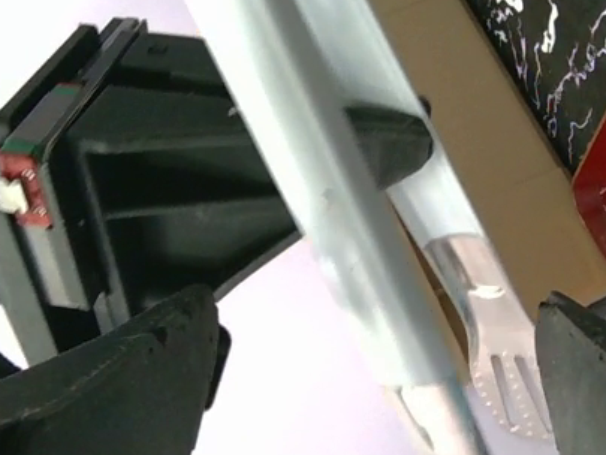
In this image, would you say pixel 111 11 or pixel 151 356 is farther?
pixel 111 11

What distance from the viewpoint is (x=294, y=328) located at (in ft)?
2.474

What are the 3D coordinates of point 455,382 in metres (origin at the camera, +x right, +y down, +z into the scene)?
(0.034, 0.035, 0.142)

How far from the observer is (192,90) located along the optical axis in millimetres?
166

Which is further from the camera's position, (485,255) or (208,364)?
(485,255)

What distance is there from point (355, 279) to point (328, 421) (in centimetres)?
61.7

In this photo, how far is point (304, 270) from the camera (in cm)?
76.9

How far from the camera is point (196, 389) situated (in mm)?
138

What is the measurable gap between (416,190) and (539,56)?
1.249 ft

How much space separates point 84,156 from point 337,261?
62mm

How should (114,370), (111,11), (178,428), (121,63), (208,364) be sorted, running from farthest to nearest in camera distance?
(111,11), (121,63), (208,364), (178,428), (114,370)

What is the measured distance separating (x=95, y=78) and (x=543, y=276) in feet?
1.323

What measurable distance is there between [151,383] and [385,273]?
0.159 feet

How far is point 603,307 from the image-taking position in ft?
1.872

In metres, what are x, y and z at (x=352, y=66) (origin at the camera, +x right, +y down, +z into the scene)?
(0.012, -0.037, 0.149)

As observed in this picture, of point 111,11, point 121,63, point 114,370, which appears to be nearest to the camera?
point 114,370

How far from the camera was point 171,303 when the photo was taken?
13.4 cm

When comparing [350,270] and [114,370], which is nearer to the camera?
[114,370]

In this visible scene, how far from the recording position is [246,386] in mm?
744

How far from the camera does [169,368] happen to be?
120 mm

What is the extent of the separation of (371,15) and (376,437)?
0.624 m

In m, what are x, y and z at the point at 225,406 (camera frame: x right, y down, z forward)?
(-0.084, 0.199, 0.739)

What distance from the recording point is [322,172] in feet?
0.401
